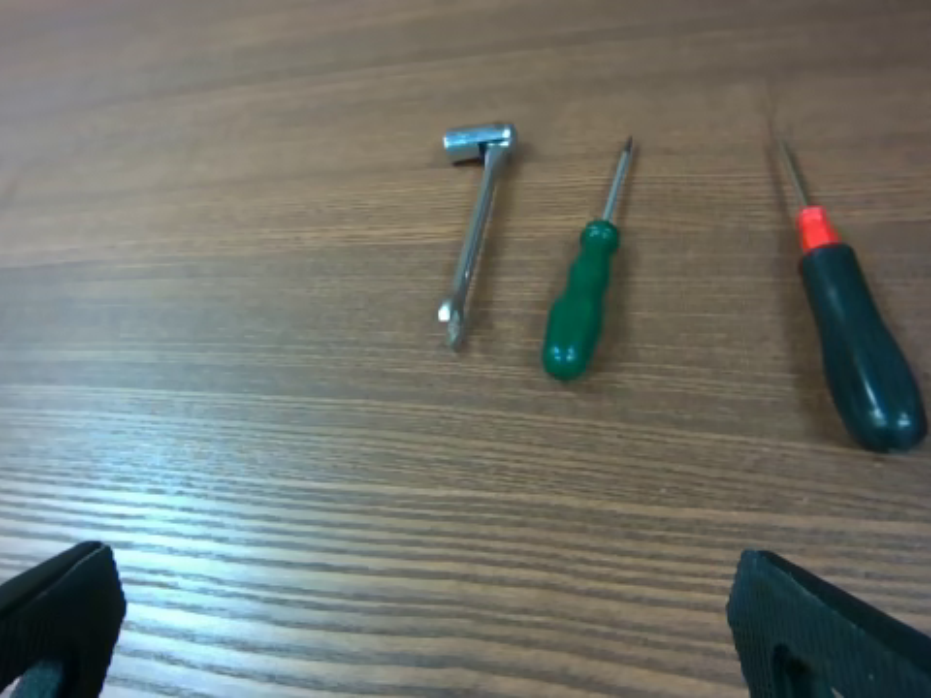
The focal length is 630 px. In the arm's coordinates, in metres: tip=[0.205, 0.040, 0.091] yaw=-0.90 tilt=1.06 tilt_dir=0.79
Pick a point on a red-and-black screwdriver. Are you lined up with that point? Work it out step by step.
Red-and-black screwdriver: at (877, 396)
Where the gripper would land if lowered vertically: (502, 682)
Error right in the image ≈ 0.117 m
Error up in the image ≈ 0.070 m
Image right, in the arm's axes = (cos(yaw), sin(yaw)) = (cos(-0.90), sin(-0.90)) = (0.622, -0.783)
Image up, in the arm's axes = (-sin(yaw), cos(yaw)) = (0.783, 0.622)
Move = error right × image right + error up × image up = 0.117 × (0.622, -0.783) + 0.070 × (0.783, 0.622) = (0.128, -0.048) m
Target = tip + move = (0.205, 0.040) + (0.128, -0.048) = (0.333, -0.008) m
Length of the move = √(0.128² + (-0.048)²) = 0.137 m
Lined up (within 0.02 m)? 0.137 ≥ 0.02, so no
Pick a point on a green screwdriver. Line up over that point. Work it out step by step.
Green screwdriver: at (575, 318)
Where the gripper would land if lowered vertically: (502, 682)
Error right in the image ≈ 0.034 m
Error up in the image ≈ 0.112 m
Image right, in the arm's axes = (cos(yaw), sin(yaw)) = (cos(-0.90), sin(-0.90)) = (0.622, -0.783)
Image up, in the arm's axes = (-sin(yaw), cos(yaw)) = (0.783, 0.622)
Move = error right × image right + error up × image up = 0.034 × (0.622, -0.783) + 0.112 × (0.783, 0.622) = (0.109, 0.043) m
Target = tip + move = (0.205, 0.040) + (0.109, 0.043) = (0.314, 0.083) m
Length of the move = √(0.109² + 0.043²) = 0.117 m
Lined up to begin with (within 0.02 m)? 0.117 ≥ 0.02, so no
